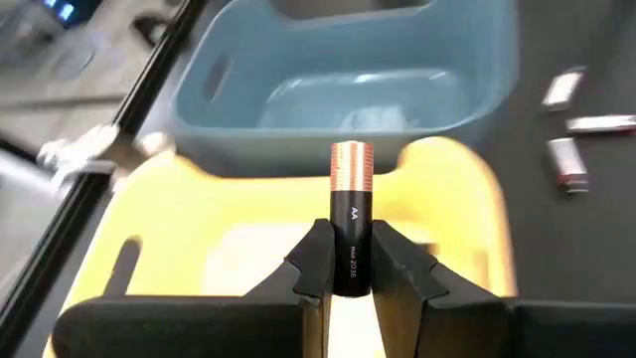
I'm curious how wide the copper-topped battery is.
0.5 inches
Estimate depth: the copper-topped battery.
3.9 inches
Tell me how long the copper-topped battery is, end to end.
1.9 inches
